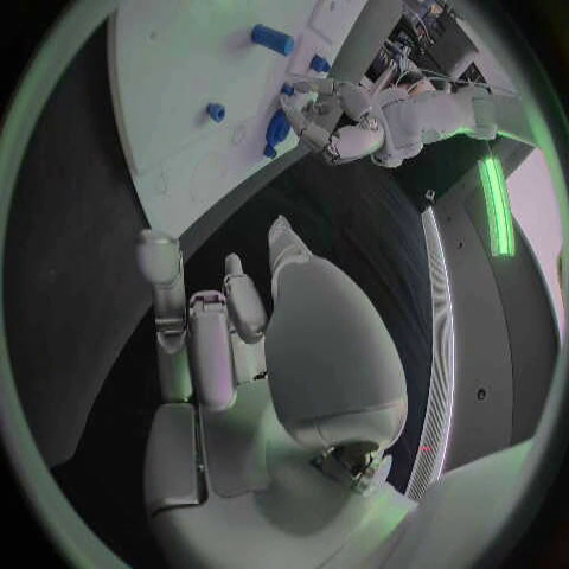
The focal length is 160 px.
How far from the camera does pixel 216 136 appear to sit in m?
0.146

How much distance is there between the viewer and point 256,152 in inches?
9.60

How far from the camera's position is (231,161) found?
8.08 inches

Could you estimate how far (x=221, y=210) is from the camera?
0.283 meters

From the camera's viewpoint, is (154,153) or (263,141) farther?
(263,141)

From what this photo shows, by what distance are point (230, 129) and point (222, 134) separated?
0.046 ft

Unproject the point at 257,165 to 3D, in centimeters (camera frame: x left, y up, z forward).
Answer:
(4.4, 18.6, 27.9)

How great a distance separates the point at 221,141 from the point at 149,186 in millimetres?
96

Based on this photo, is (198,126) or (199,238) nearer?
(198,126)

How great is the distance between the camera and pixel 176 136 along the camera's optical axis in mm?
102

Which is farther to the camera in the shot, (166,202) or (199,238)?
(199,238)

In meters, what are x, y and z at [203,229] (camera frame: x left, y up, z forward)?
(0.140, 0.080, 0.265)

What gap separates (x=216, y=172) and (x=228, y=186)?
0.164 feet

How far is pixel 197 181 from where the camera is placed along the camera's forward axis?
170mm

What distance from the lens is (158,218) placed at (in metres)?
0.145

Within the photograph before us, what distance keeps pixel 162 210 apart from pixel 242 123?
13.3cm

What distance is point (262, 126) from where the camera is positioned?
20.3 centimetres
